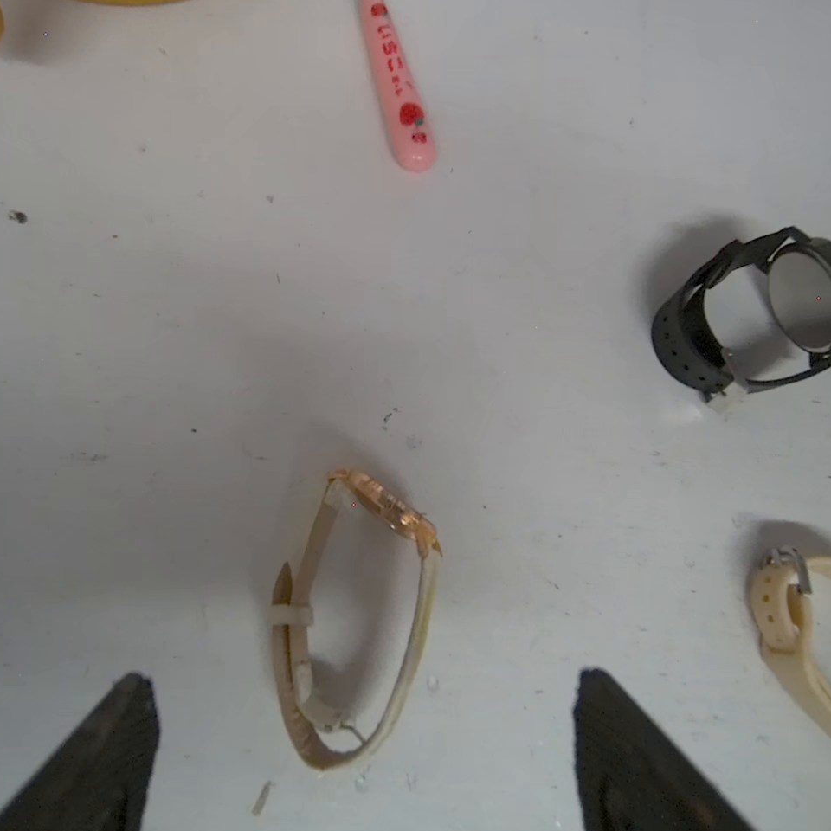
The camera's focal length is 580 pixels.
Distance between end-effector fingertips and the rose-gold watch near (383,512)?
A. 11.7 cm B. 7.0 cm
B
